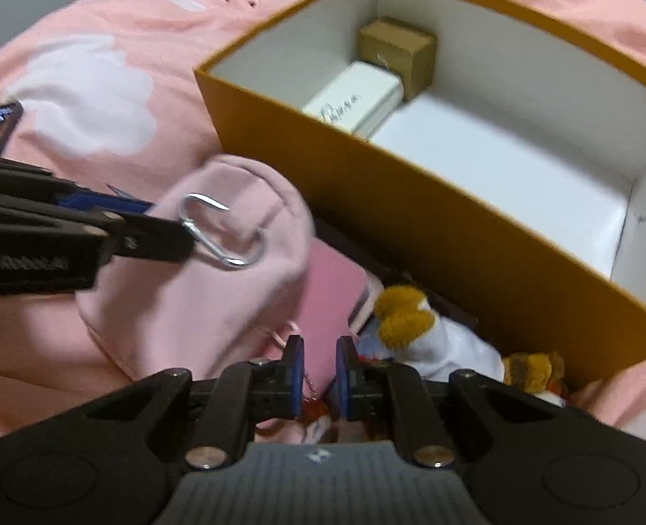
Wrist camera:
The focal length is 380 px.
i need the depth for the small brown cardboard box seen at [398, 47]
A rough figure will do.
Answer:
Somewhere near 29 cm.
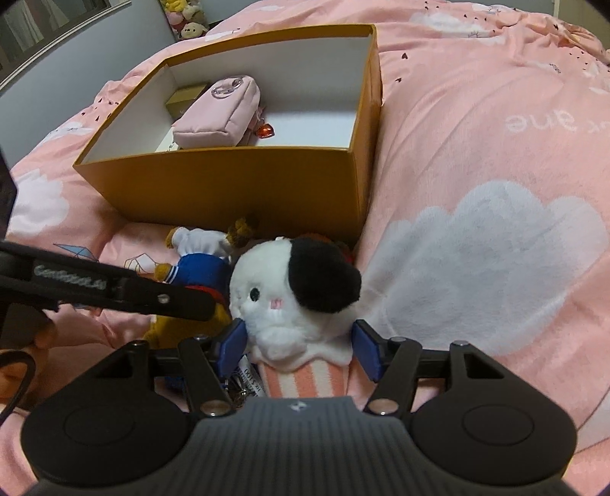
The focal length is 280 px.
i need the depth for the orange box seen at [244, 183]
A rough figure will do.
Answer:
Somewhere near 19 cm.
